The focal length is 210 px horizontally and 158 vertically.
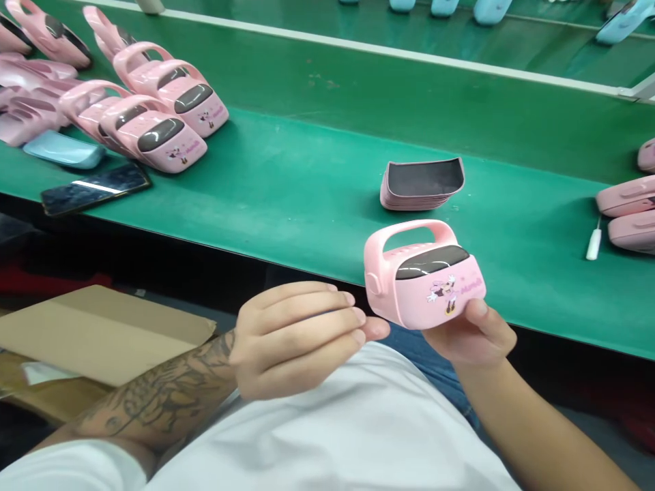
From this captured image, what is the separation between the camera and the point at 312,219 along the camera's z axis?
1.201 feet

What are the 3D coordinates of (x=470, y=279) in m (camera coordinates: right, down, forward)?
(0.126, 0.040, 0.182)

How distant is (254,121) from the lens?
46.1cm

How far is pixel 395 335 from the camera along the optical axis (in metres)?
0.414

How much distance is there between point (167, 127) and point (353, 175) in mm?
312

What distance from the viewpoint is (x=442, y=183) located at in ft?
0.993

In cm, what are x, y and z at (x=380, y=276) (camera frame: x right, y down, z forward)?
(4.4, 3.4, 17.5)

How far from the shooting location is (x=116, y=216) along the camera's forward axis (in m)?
0.388

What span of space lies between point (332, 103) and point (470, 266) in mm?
541

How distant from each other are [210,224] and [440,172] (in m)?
0.379

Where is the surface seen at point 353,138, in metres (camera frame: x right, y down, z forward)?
(0.054, -0.287, 0.434)

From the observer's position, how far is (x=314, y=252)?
0.345 metres

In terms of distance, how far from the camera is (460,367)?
218mm

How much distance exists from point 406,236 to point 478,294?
16.1 centimetres

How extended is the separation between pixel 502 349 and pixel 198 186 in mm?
519

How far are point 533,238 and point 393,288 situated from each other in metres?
0.348

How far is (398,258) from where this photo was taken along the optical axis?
0.607ft

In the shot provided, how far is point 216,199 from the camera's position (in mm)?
390
